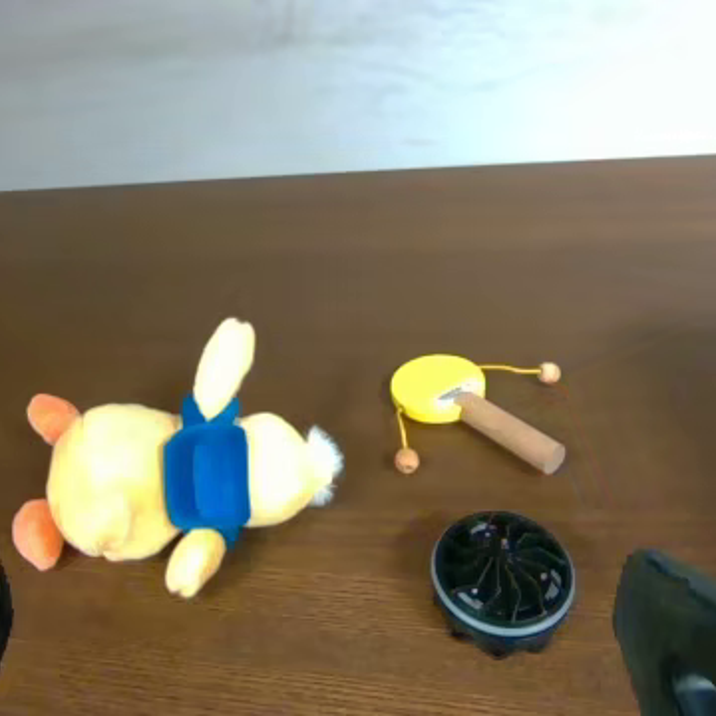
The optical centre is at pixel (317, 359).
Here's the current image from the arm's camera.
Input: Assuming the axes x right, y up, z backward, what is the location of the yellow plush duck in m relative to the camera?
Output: (-0.047, -0.046, -0.261)
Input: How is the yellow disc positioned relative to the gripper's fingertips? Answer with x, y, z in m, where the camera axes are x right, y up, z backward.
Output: (0.062, 0.025, -0.251)
